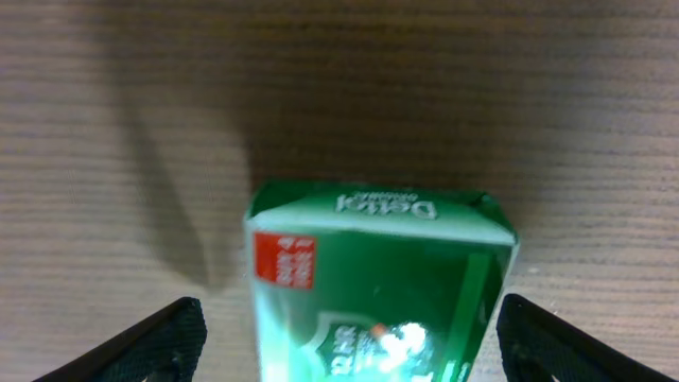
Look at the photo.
How far above or below the gripper's pointing line is the box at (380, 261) in the wrist camera image (cm)? Count up as positive. Answer: +3.1
How far left or right should I steer the arm to line up with the box (cm)? Positive means right. Answer: +0.8
